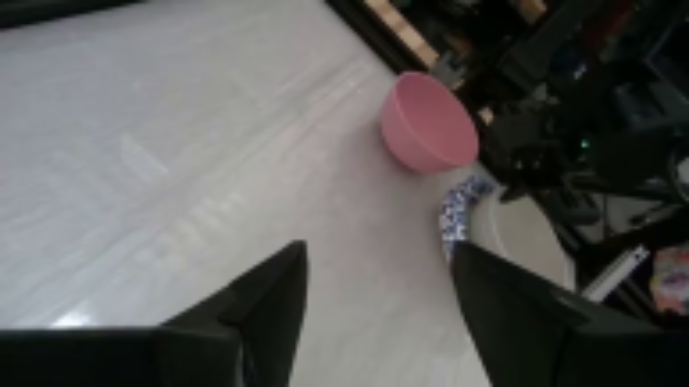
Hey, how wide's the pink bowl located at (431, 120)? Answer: 14.1 cm
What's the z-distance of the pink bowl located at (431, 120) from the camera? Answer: 51.9 cm
